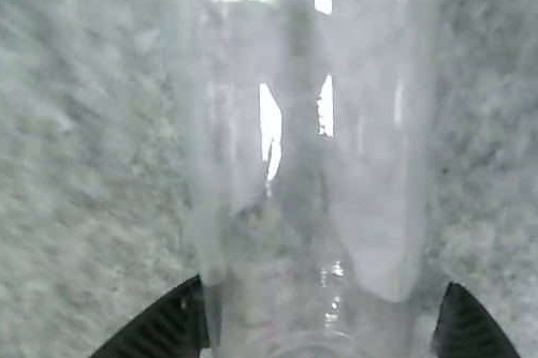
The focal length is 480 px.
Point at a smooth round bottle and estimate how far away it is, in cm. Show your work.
Location: (306, 167)
Edge pixels: (193, 210), (427, 210)
Size in the image = 427 - 193 = 234 px
Actual size ≈ 5.6 cm
Depth = focal length × actual size / size in the image = 480 × 5.6 / 234 = 11.5 cm
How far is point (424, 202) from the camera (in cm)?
11.6
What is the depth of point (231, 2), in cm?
9.1
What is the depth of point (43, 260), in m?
0.12
